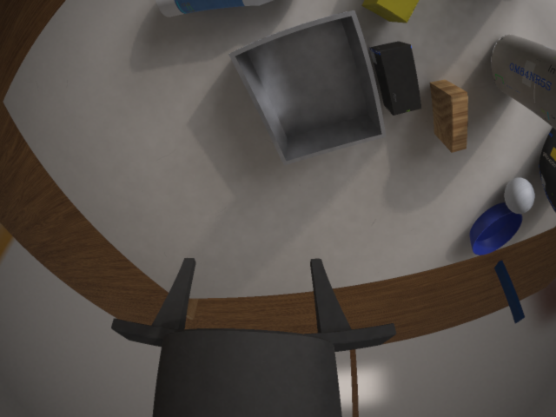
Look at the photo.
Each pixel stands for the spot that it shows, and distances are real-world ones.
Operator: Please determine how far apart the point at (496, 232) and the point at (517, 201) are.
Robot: 15 cm
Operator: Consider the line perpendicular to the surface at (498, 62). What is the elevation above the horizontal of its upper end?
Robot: 0 deg
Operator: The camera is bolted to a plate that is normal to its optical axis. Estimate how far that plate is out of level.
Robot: 45 deg
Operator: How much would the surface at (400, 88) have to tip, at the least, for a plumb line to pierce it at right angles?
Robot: 0 deg
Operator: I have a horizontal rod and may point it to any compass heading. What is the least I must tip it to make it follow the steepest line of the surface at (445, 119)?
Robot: 90 deg
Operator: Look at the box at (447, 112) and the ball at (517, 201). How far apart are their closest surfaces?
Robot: 16 cm
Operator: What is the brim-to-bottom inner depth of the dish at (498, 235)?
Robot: 3 cm
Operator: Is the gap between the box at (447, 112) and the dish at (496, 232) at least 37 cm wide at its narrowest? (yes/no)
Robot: no
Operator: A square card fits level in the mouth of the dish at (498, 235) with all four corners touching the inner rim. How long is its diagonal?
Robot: 12 cm
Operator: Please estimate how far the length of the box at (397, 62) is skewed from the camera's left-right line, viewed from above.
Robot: 66 deg
